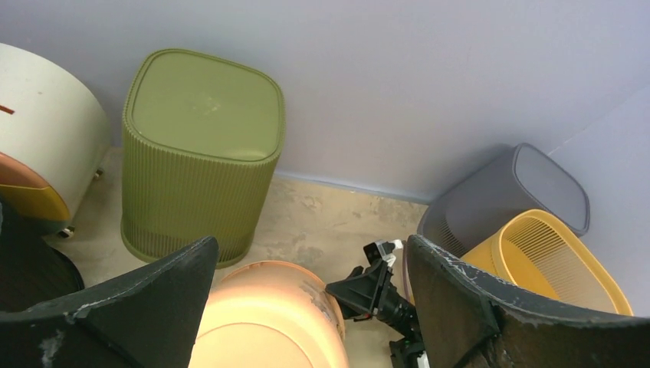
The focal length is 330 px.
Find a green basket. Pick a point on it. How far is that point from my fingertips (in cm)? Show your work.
Where the fingertips would meet: at (313, 241), depth ≈ 14.8 cm
Green basket: at (204, 116), depth ≈ 42.8 cm
Forward = object depth − fingertip depth = 42.8 − 14.8 = 28.0 cm
Right of the fingertips ≈ -15.6 cm
Down from the fingertips ≈ -11.6 cm
Distance = √(forward² + right² + down²) = √(28.0² + (-15.6)² + (-11.6)²) = 34.1 cm
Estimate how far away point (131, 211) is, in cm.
49.0
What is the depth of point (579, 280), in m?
0.62
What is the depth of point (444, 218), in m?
0.81
